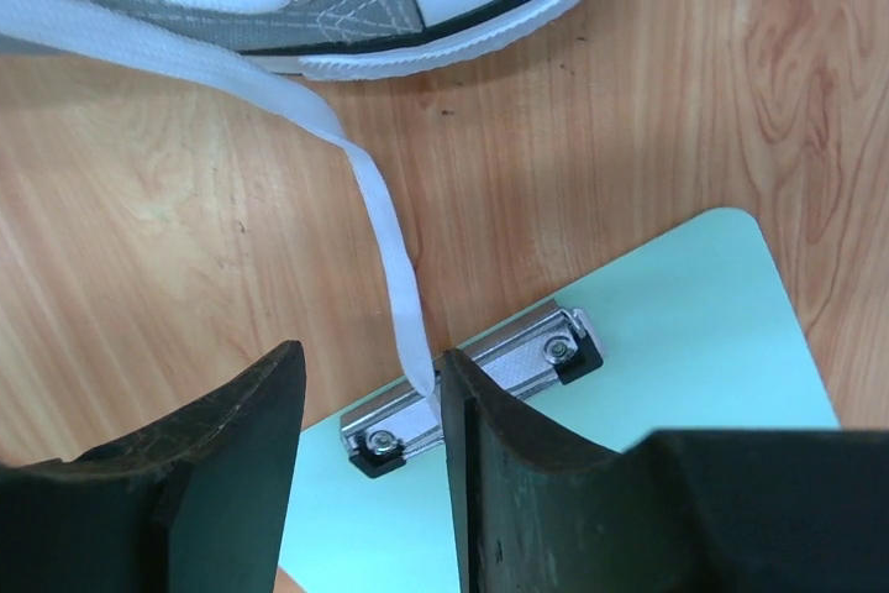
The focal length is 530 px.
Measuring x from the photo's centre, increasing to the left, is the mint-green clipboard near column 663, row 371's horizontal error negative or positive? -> negative
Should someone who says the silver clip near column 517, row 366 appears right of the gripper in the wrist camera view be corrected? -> no
